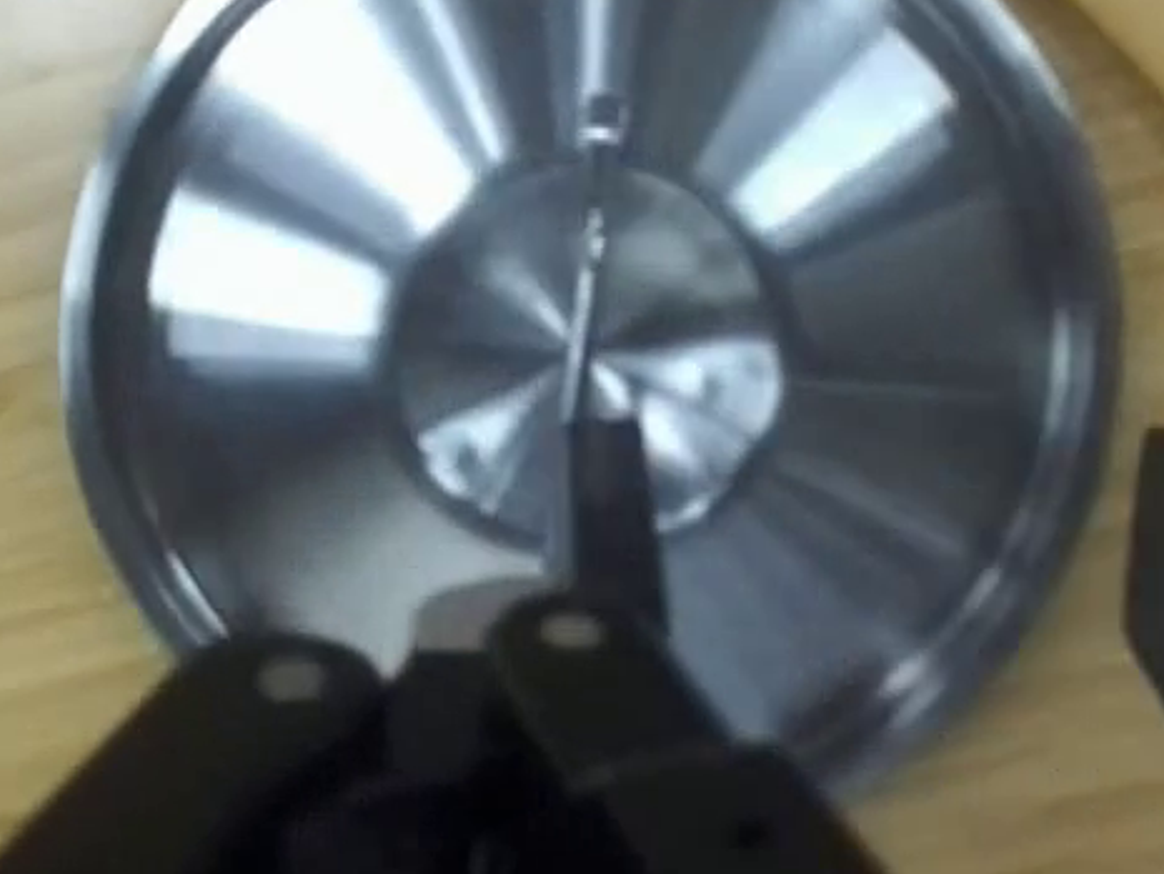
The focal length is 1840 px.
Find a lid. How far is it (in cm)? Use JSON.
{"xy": [584, 16], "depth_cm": 20.5}
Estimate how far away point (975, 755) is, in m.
0.223
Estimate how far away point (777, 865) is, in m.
0.093
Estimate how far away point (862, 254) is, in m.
0.208
